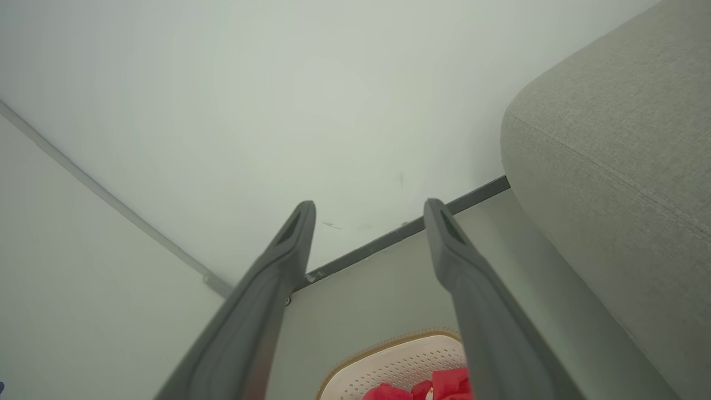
Query: Need the farther of pixel (573, 330) and pixel (348, 296) from the camera.
Result: Pixel (348, 296)
Query: Distance of pixel (327, 262) from the lens? A rough figure will do.
Result: About 97 cm
Query: camera to pixel (439, 16) distance pls
A rough figure will do.
Result: About 55 cm
Query: Which is closer to the camera if you compare pixel (496, 196) and pixel (294, 230)?
Result: Pixel (294, 230)
Query: Using depth, how far is pixel (327, 262) from pixel (573, 330)? A rough figure will do.
Result: About 70 cm
Query: What's the range from the camera to pixel (384, 280)? A rough figure will do.
Result: About 83 cm
